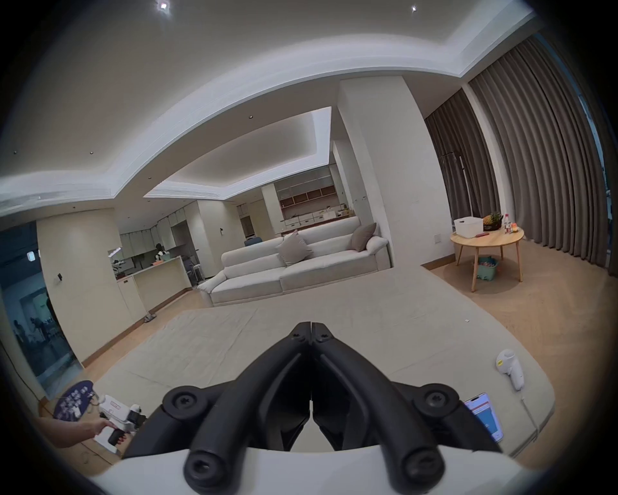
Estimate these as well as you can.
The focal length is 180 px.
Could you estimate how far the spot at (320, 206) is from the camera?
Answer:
Approximately 5.68 m.
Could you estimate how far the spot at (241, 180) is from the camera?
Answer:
Approximately 5.51 m.
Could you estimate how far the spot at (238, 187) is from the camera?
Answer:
Approximately 5.64 m.
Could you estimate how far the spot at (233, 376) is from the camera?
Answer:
Approximately 0.53 m.
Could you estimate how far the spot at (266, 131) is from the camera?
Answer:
Approximately 2.86 m.
